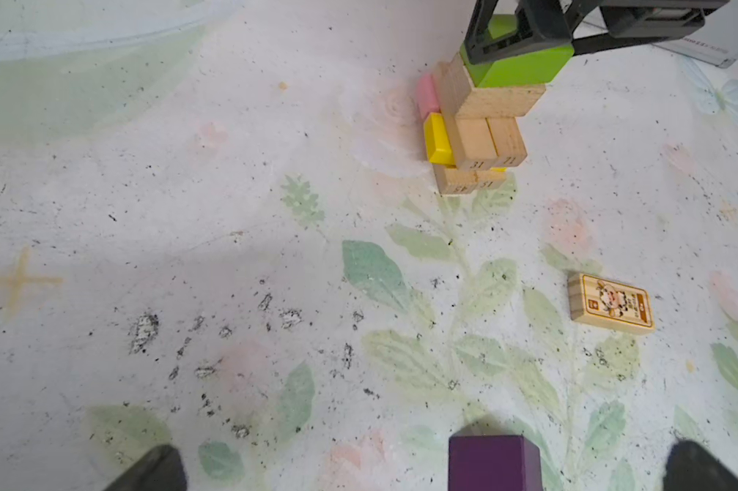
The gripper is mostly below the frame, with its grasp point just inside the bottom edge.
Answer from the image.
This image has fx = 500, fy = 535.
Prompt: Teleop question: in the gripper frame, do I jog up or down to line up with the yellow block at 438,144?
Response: down

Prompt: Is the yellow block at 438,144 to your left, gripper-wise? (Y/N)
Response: N.

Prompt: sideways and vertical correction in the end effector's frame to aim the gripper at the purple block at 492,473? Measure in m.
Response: right by 0.035 and down by 0.149

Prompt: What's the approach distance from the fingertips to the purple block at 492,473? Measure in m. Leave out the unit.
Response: 0.107

